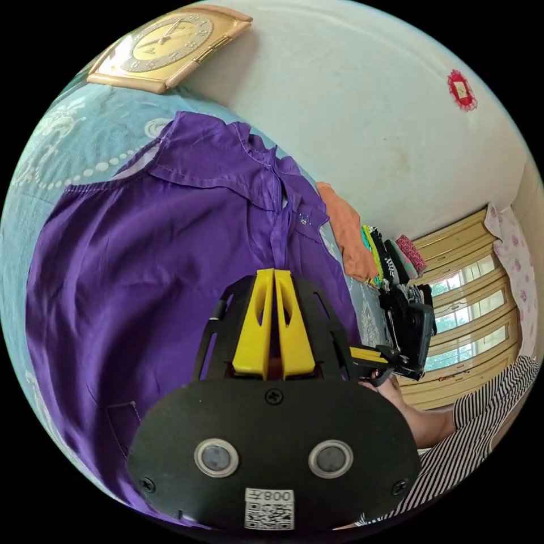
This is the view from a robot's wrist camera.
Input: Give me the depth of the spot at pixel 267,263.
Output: 25.9 centimetres
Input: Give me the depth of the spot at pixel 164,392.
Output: 10.6 centimetres
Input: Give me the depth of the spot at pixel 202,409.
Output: 4.1 centimetres
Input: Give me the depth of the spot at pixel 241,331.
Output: 7.7 centimetres
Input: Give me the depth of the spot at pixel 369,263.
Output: 71.0 centimetres
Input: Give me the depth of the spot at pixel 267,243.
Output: 28.3 centimetres
